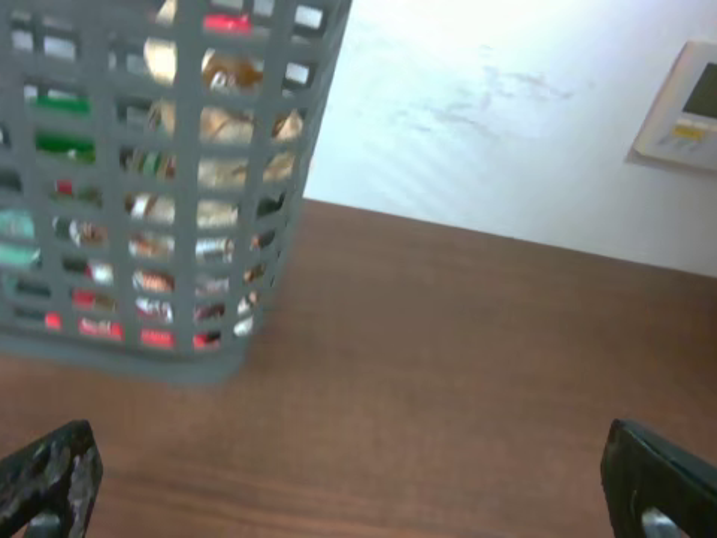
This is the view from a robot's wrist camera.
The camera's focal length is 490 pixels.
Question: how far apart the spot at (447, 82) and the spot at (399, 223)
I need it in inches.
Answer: 7 inches

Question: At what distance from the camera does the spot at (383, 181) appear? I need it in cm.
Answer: 60 centimetres

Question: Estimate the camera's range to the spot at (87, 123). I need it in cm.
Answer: 21 centimetres

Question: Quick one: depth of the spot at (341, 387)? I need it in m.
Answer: 0.36 metres

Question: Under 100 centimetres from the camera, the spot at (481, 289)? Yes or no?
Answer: yes

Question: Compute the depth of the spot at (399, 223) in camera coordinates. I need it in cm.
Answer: 61 centimetres

